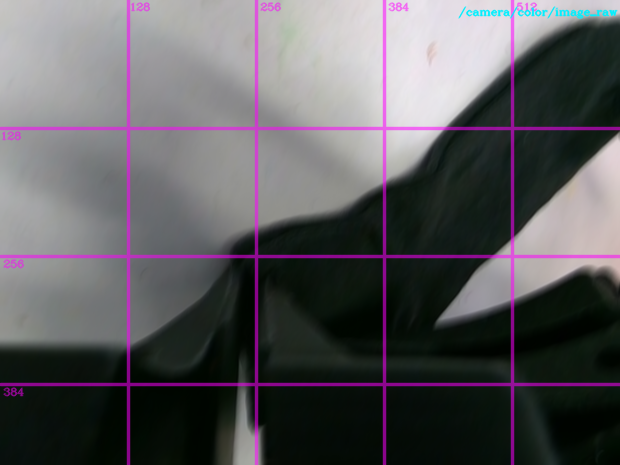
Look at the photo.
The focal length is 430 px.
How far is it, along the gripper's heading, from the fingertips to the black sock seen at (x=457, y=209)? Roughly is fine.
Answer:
5 centimetres
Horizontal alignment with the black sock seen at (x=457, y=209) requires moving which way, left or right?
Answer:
Right
